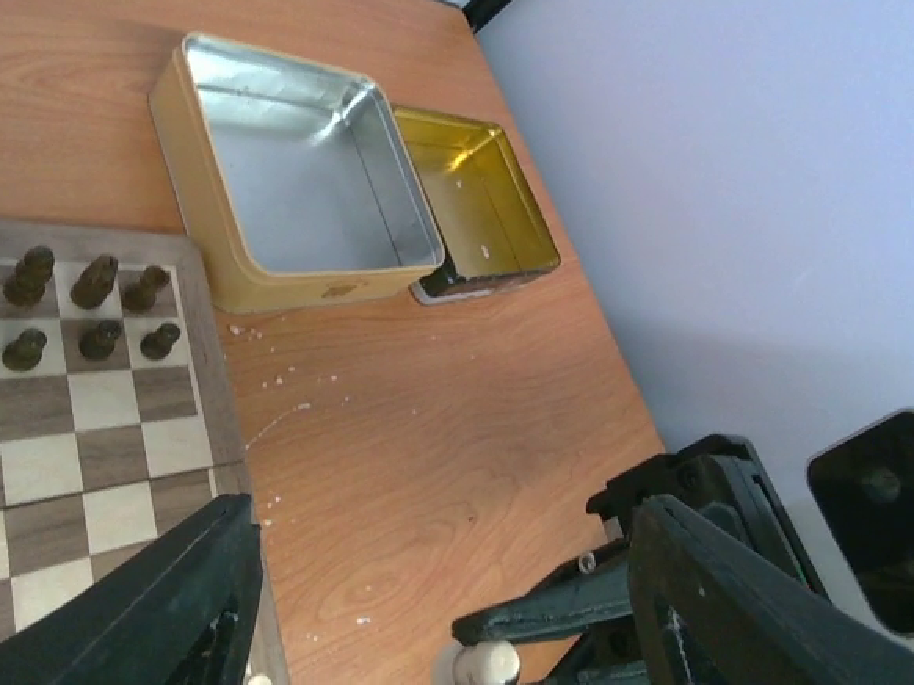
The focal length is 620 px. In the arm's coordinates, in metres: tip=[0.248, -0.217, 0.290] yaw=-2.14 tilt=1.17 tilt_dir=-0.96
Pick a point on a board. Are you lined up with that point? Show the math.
Board: pixel (99, 453)
Going straight down, the gripper lands at: (18, 646)
Gap right in the image ≈ 0.002 m
Gap up in the image ≈ 0.081 m
Image right, in the arm's axes = (cos(yaw), sin(yaw)) = (cos(-2.14), sin(-2.14)) = (-0.539, -0.842)
Image up, in the arm's axes = (-sin(yaw), cos(yaw)) = (0.842, -0.539)
Move = gap right × image right + gap up × image up = 0.002 × (-0.539, -0.842) + 0.081 × (0.842, -0.539) = (0.067, -0.045) m
Target = tip + move = (0.248, -0.217) + (0.067, -0.045) = (0.315, -0.262) m
Length of the move = √(0.067² + (-0.045)²) = 0.081 m
Lined up (within 0.02 m)? 0.081 ≥ 0.02, so no
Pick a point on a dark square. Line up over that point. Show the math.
Dark square: pixel (165, 394)
Going straight down, the gripper lands at: (18, 646)
Gap right in the image ≈ 0.024 m
Gap up in the image ≈ 0.120 m
Image right, in the arm's axes = (cos(yaw), sin(yaw)) = (cos(-2.14), sin(-2.14)) = (-0.539, -0.842)
Image up, in the arm's axes = (-sin(yaw), cos(yaw)) = (0.842, -0.539)
Move = gap right × image right + gap up × image up = 0.024 × (-0.539, -0.842) + 0.120 × (0.842, -0.539) = (0.088, -0.085) m
Target = tip + move = (0.248, -0.217) + (0.088, -0.085) = (0.336, -0.302) m
Length of the move = √(0.088² + (-0.085)²) = 0.122 m
Lined up to begin with (within 0.02 m)? 0.122 ≥ 0.02, so no
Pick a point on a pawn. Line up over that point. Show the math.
Pawn: pixel (157, 344)
Going straight down, the gripper lands at: (18, 646)
Gap right in the image ≈ 0.010 m
Gap up in the image ≈ 0.140 m
Image right, in the arm's axes = (cos(yaw), sin(yaw)) = (cos(-2.14), sin(-2.14)) = (-0.539, -0.842)
Image up, in the arm's axes = (-sin(yaw), cos(yaw)) = (0.842, -0.539)
Move = gap right × image right + gap up × image up = 0.010 × (-0.539, -0.842) + 0.140 × (0.842, -0.539) = (0.112, -0.084) m
Target = tip + move = (0.248, -0.217) + (0.112, -0.084) = (0.360, -0.301) m
Length of the move = √(0.112² + (-0.084)²) = 0.140 m
Lined up to begin with (within 0.02 m)? 0.140 ≥ 0.02, so no
